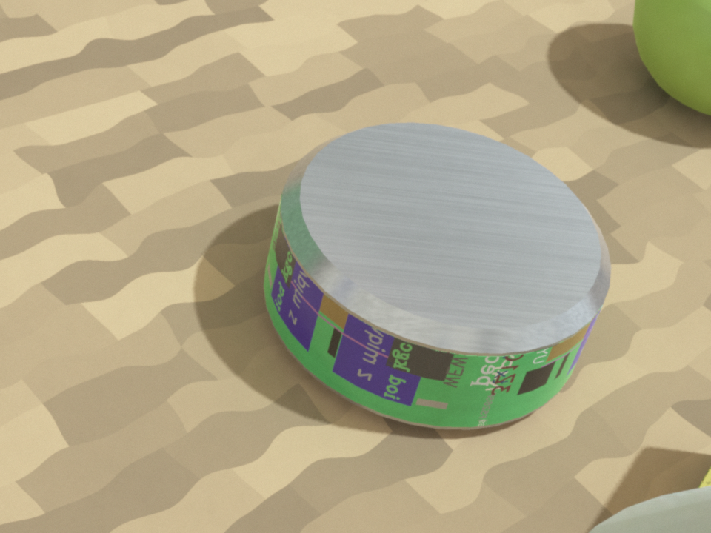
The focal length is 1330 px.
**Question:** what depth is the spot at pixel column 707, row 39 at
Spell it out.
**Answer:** four hundred nineteen millimetres

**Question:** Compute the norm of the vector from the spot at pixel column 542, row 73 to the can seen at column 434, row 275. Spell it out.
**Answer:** one hundred sixty-four millimetres

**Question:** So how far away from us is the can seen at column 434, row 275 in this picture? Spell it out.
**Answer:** three hundred fourteen millimetres

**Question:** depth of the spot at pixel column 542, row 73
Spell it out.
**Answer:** four hundred fifty-seven millimetres

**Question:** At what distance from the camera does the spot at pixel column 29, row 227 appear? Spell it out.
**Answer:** three hundred forty-nine millimetres

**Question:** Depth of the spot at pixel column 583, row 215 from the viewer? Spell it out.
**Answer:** three hundred forty-four millimetres

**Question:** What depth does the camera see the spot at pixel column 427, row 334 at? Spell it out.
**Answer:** three hundred three millimetres

